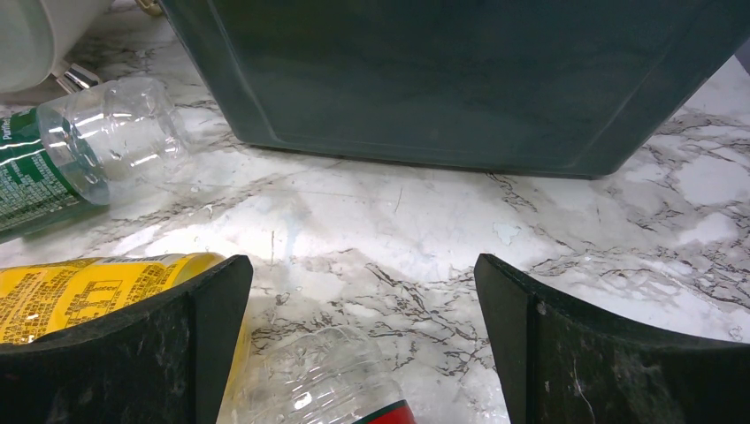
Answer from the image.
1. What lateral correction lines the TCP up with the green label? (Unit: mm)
Left by 176 millimeters.
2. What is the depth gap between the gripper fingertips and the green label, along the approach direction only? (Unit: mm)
Approx. 59 millimeters.
